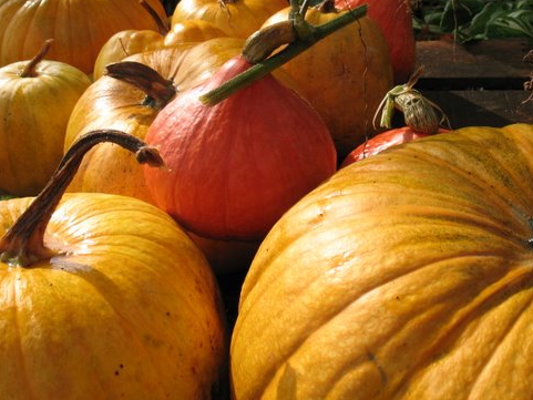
Query: Grasp planning: width of the pumpkin at (137,120)?
Options: 25 centimeters | 54 centimeters
Result: 25 centimeters
Query: If I'm looking through this camera, how far away is the pumpkin stem at (279,31)?
Options: 92 centimeters | 43 centimeters
Result: 92 centimeters
Query: Between the orange pumpkin at (60,10) and the pumpkin at (137,120), what's the distance?
Options: 89 centimeters | 44 centimeters
Result: 44 centimeters
